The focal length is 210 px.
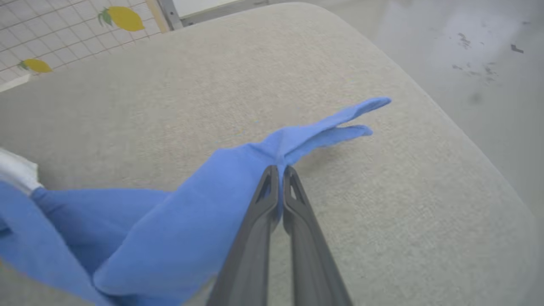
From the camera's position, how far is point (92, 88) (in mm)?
276

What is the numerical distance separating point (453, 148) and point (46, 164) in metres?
0.428

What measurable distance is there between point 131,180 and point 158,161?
3.0 cm

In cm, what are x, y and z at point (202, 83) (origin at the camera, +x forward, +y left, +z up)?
(26.7, 8.8, 8.6)

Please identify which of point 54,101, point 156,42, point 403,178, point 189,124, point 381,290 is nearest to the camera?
point 381,290

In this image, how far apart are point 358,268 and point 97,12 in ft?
2.951

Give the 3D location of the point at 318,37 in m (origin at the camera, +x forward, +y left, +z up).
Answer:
(0.328, -0.072, 0.179)

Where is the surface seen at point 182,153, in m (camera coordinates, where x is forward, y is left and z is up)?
(0.212, 0.090, -0.002)

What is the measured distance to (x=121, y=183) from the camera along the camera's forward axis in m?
0.196

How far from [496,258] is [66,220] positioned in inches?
14.44

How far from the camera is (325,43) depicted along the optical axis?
318mm

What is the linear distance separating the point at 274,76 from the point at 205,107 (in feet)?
0.323

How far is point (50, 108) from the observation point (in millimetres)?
260

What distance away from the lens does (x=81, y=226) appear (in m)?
0.174

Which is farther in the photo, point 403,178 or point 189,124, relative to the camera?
point 189,124

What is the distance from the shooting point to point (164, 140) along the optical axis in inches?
8.74

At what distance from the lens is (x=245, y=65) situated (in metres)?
0.287

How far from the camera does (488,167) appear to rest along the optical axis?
8.00 inches

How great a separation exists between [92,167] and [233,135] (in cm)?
14.5

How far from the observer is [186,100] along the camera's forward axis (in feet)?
0.825

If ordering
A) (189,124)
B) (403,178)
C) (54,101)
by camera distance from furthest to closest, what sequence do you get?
(54,101) → (189,124) → (403,178)

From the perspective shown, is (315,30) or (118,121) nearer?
(118,121)
